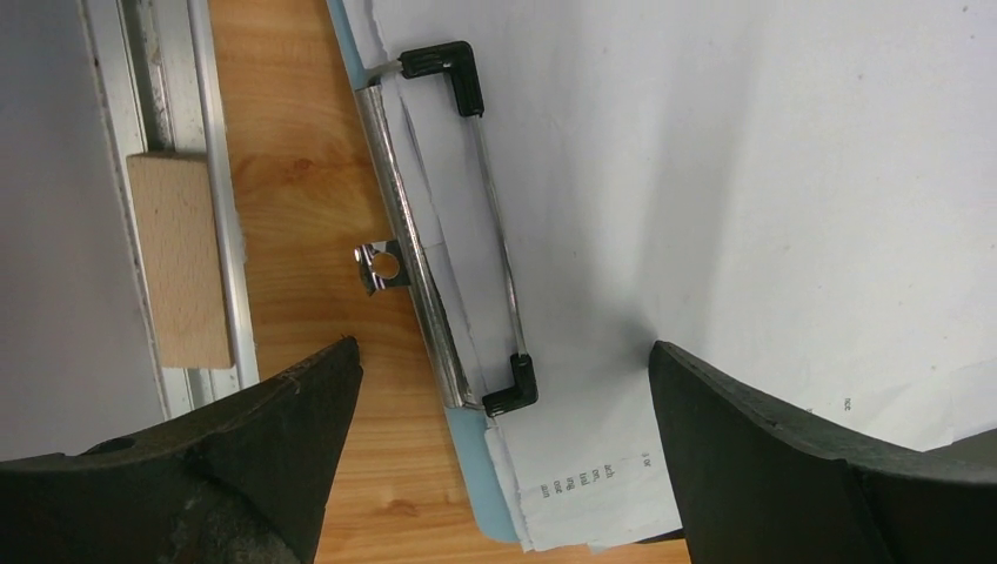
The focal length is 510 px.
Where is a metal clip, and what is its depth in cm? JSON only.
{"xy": [375, 282], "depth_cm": 14.6}
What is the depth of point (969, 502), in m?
0.05
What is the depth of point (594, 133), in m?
0.13
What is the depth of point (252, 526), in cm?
8.5
